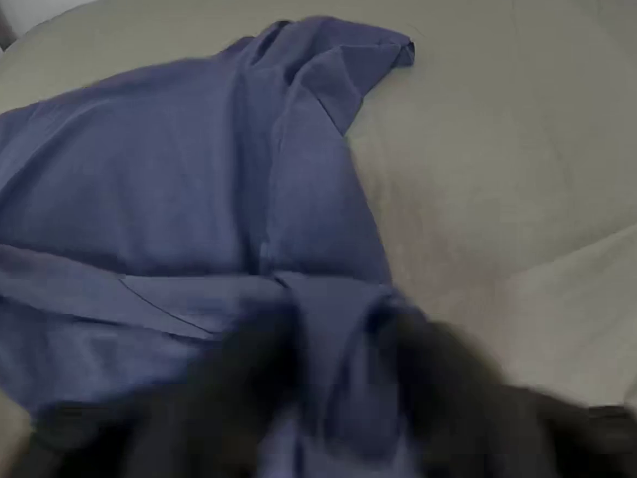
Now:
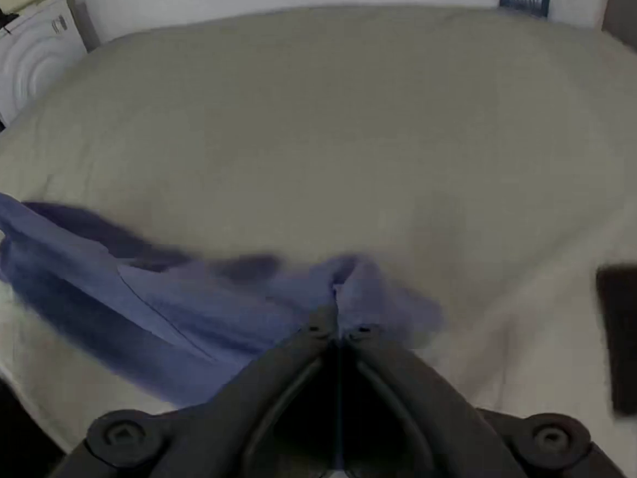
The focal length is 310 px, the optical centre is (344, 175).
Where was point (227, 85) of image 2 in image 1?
[114, 83]
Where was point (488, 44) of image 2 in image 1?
out of view
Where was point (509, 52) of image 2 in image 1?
out of view
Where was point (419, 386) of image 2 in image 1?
on the gripper
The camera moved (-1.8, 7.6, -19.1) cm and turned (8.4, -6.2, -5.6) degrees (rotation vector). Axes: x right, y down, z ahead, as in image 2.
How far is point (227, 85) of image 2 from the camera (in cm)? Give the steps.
Same point in image 1: (114, 83)
Lens distortion: too large to triangulate
Estimated depth ≈ 53.1 cm
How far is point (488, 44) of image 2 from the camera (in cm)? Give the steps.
Same point in image 1: out of view, so can't triangulate
Estimated depth ≈ 57.4 cm
